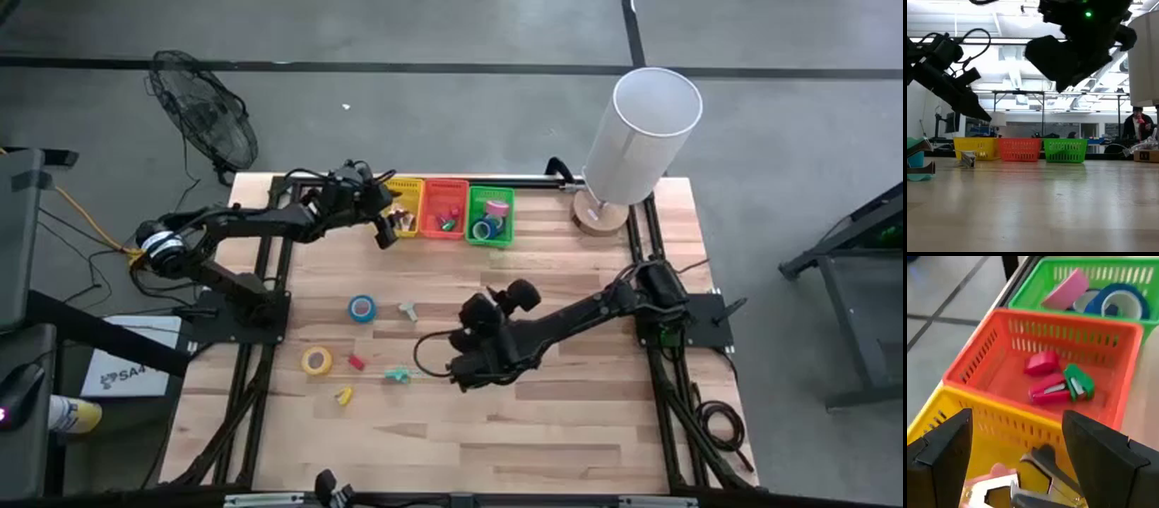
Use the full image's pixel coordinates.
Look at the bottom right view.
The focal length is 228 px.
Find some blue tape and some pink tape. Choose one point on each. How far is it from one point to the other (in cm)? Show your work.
Blue tape: at (1119, 299), depth ≈ 24.4 cm
Pink tape: at (1066, 289), depth ≈ 26.9 cm
Gap across the image ≈ 5.5 cm
Depth gap = 26.9 - 24.4 = 2.5 cm
Distance = sqrt(gap across the image^2 + depth gap^2) = sqrt(5.5^2 + 2.5^2) = 6.0 cm
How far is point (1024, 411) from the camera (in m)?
0.173
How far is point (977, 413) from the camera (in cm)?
20.6
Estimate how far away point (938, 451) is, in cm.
6.4
